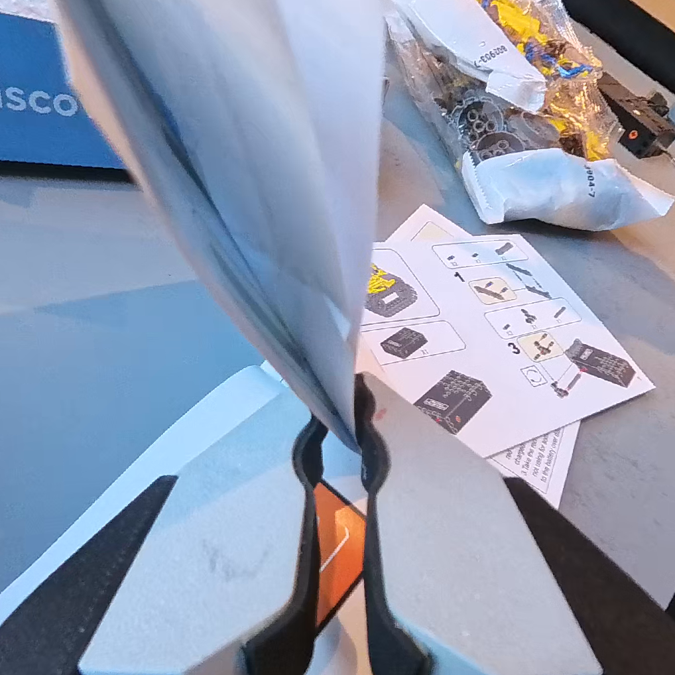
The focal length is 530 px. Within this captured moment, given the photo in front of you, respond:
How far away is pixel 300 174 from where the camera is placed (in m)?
0.065

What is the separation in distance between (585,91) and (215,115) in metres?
0.470

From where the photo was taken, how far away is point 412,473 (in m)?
0.093

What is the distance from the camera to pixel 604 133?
0.425 metres

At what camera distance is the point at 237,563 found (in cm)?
7.4

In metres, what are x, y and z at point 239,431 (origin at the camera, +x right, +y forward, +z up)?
(-0.019, 0.105, -0.020)

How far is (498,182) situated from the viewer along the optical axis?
34.8 centimetres

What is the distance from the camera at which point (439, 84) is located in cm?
40.4

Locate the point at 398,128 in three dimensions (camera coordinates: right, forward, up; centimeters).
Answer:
(4.4, 40.4, 14.0)

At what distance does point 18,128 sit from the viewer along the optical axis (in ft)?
0.746

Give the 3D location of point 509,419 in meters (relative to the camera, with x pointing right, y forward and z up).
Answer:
(0.078, 0.237, -0.039)

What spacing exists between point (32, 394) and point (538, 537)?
0.164m

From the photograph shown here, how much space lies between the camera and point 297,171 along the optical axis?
0.065m

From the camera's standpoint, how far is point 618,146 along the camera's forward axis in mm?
559
